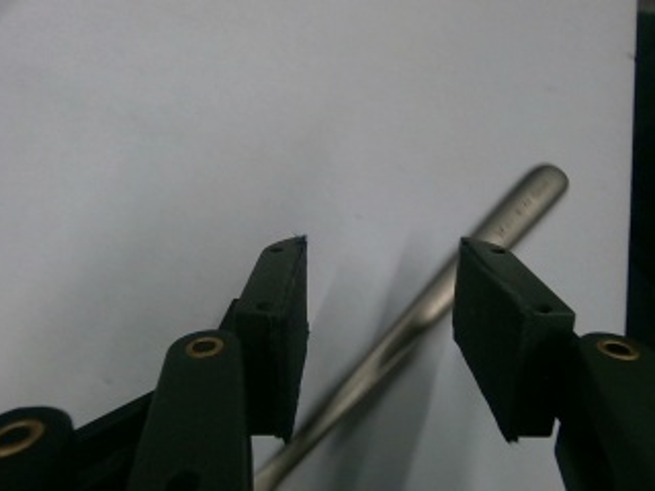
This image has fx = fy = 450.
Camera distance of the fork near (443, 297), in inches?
About 4.8 inches from the camera.
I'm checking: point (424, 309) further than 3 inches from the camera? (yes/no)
Yes
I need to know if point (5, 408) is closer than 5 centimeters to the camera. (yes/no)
No
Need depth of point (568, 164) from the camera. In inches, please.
Depth: 5.8 inches.
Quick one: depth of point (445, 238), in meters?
Its depth is about 0.131 meters.
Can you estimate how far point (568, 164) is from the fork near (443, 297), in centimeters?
It's about 6.9 centimeters.
